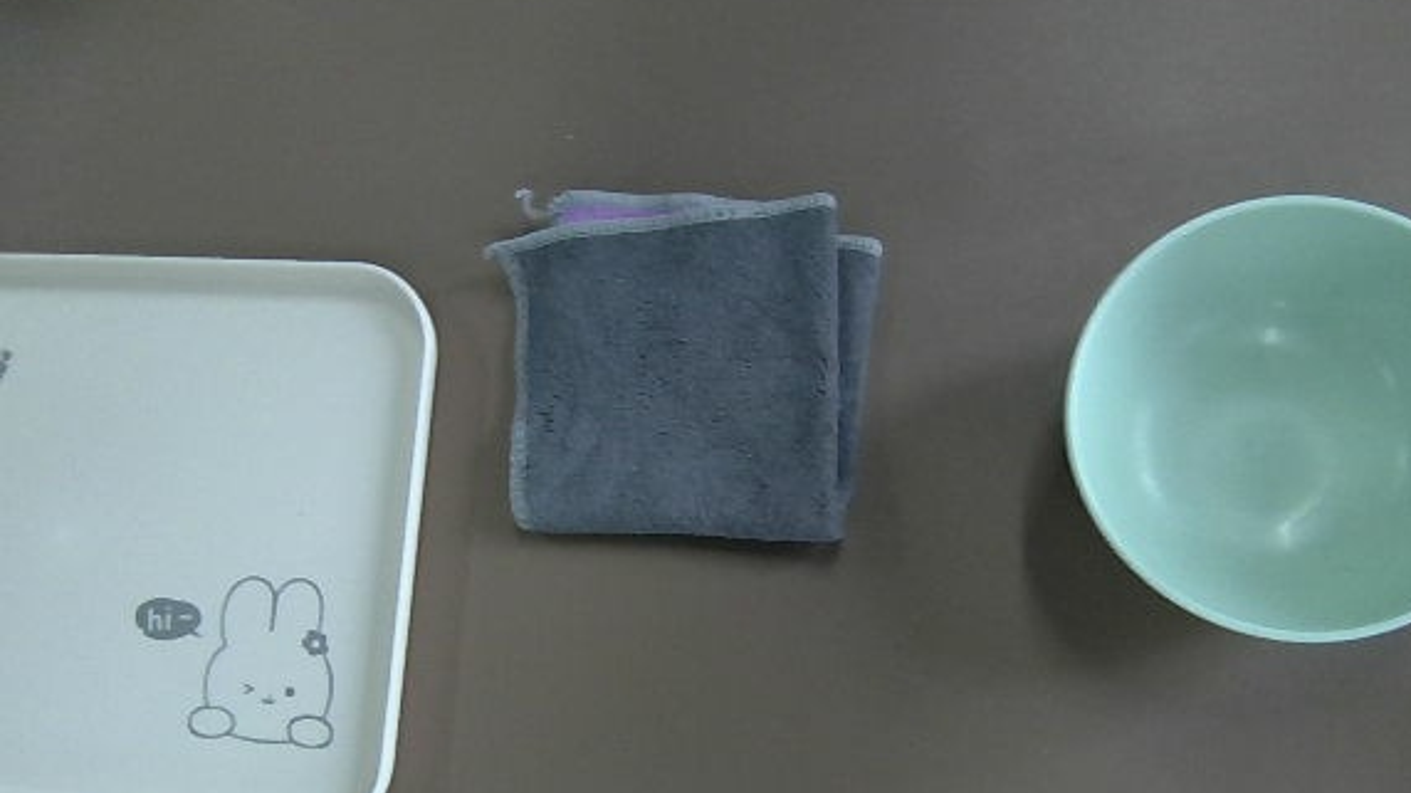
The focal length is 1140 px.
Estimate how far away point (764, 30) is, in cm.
43.4
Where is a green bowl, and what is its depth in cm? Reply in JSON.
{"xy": [1303, 394], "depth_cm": 38.1}
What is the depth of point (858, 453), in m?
0.41
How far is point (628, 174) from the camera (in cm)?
43.7
